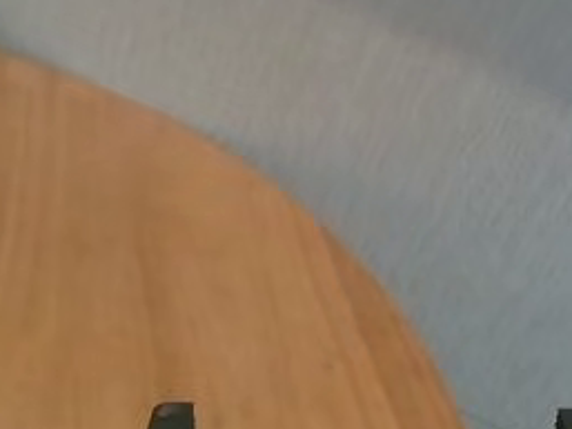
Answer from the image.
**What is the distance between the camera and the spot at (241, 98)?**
I'd estimate 57 centimetres.

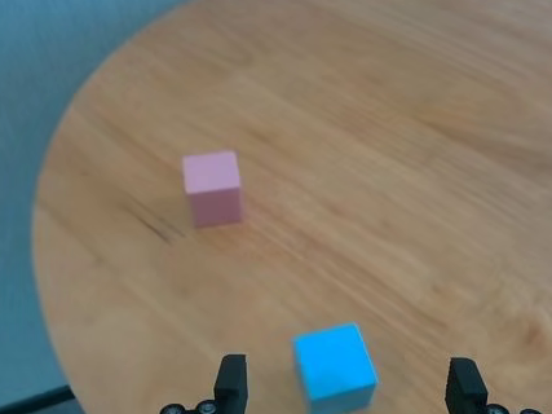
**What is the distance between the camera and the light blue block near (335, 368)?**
I'd estimate 21 centimetres.

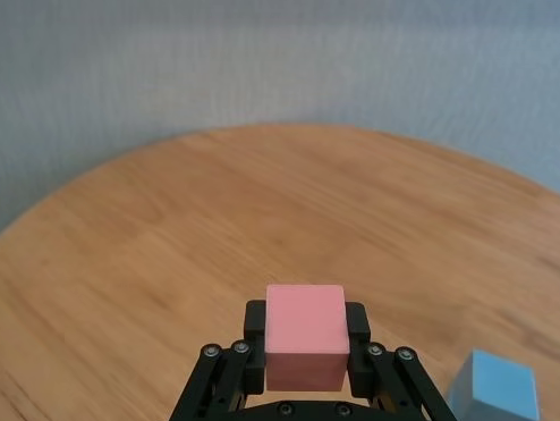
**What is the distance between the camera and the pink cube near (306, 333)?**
I'd estimate 16 centimetres.

